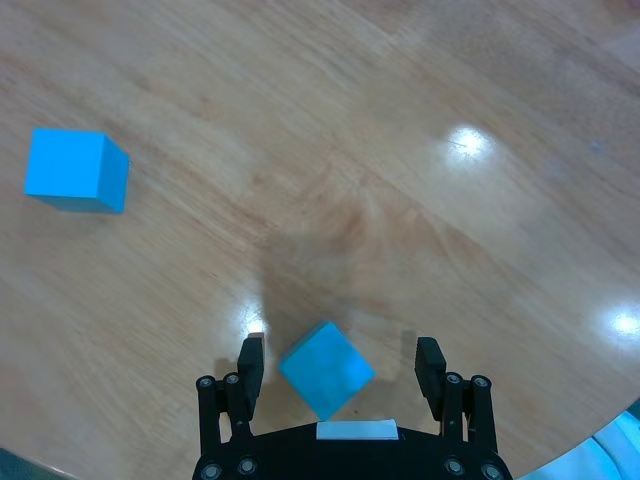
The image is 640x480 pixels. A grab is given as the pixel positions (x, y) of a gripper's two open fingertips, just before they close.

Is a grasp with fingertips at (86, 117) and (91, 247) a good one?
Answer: Yes

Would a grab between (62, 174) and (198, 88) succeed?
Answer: No

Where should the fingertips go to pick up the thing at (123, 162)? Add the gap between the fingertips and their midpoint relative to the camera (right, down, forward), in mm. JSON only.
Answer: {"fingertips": [[20, 230], [157, 132]], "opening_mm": 79, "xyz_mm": [-109, -31, 190]}

